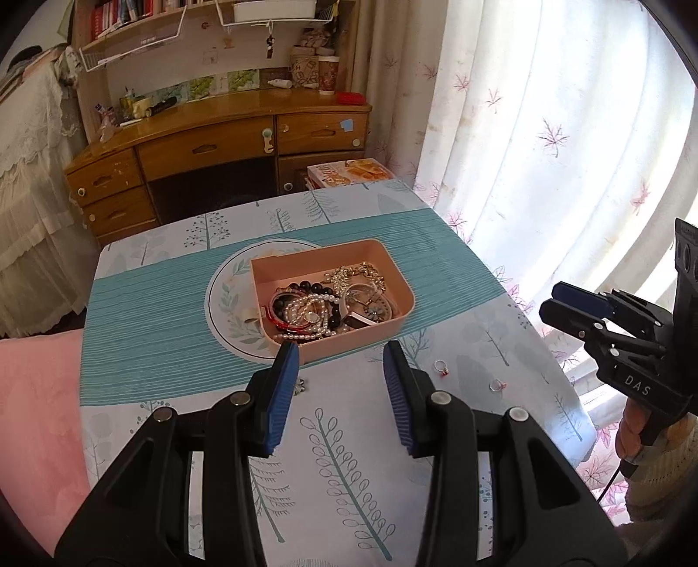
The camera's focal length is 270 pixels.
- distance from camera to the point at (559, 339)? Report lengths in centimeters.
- 35.6 cm
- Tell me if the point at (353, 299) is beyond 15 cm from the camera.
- yes
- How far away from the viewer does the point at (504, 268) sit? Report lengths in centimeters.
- 51.9 cm
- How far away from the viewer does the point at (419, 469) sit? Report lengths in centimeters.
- 21.2 cm
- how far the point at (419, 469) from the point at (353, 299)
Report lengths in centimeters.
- 21.7 cm
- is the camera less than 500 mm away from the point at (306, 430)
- yes
